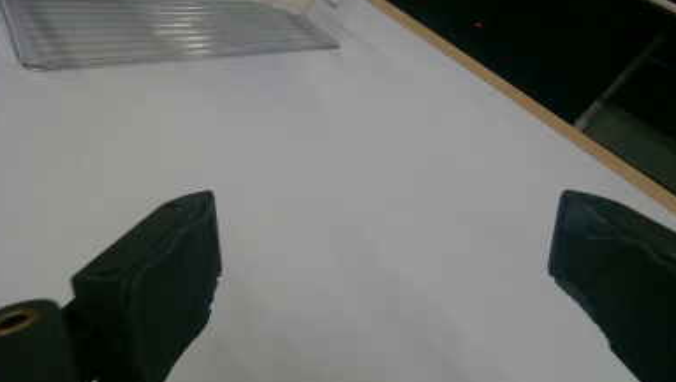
The estimated distance from the tray near [155, 25] to point [569, 240] is 325 millimetres.
Measured from the camera, the tray near [155, 25] is 301 millimetres away.
The distance from the camera to point [326, 95] exceeds that to point [199, 275] by 222 millimetres.
